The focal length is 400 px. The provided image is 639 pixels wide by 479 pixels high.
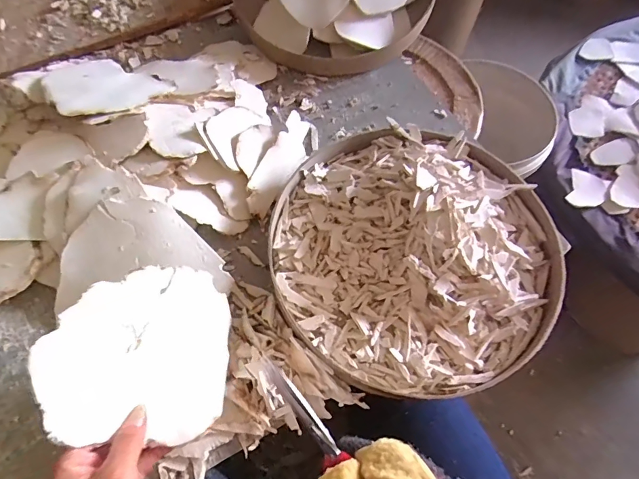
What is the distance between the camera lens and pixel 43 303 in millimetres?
433

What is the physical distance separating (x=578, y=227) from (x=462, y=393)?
55.2 cm

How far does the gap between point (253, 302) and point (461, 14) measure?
120.7 centimetres

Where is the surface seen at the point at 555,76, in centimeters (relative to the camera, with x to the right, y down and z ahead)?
(53.0, -36.6, 90.5)

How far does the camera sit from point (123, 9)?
61.6 cm

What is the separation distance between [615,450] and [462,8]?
121.4 cm

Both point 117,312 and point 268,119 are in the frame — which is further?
point 268,119

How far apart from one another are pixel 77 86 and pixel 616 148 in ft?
3.029

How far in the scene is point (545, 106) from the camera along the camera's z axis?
0.792 m

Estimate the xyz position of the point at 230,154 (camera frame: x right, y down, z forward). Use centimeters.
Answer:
(-10.6, -10.0, 47.6)

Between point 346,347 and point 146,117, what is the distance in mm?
338

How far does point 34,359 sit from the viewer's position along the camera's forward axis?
0.267 m

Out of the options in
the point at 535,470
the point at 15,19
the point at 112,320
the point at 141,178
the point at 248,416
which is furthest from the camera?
the point at 535,470

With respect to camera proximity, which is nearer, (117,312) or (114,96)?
(117,312)

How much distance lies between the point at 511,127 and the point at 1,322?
93.8 centimetres

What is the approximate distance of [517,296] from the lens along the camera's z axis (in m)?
0.409

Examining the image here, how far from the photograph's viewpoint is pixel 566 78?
35.58 inches

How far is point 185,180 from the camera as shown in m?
0.463

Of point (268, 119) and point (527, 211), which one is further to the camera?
point (268, 119)

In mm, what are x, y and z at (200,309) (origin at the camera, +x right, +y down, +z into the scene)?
(-114, 68, 385)

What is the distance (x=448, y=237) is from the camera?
1.319 ft

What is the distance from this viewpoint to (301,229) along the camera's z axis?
0.460 meters

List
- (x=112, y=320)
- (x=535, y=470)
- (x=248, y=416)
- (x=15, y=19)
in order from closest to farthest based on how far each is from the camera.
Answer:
(x=112, y=320) < (x=248, y=416) < (x=15, y=19) < (x=535, y=470)
